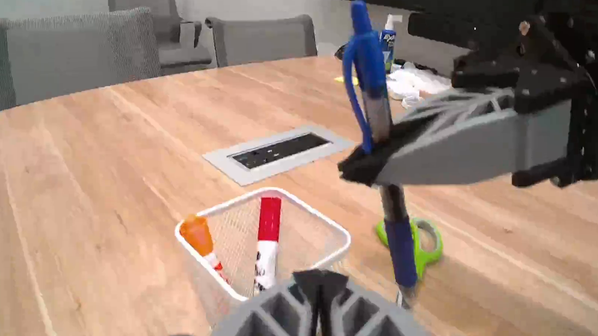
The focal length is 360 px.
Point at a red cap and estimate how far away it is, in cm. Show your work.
Location: (270, 213)
Edges: (268, 240), (271, 197)
Apparent size = sqrt((271 - 268)**2 + (240 - 197)**2) = 43 px
Real size ~ 3.5 cm
Depth = focal length * real size / apparent size = 360 * 3.5 / 43 = 29.3 cm
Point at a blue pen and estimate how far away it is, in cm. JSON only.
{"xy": [362, 52], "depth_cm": 12.1}
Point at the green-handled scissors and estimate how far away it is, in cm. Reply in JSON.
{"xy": [428, 254], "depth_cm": 39.7}
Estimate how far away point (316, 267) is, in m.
0.23
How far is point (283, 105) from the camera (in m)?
0.82
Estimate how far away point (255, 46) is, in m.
1.20
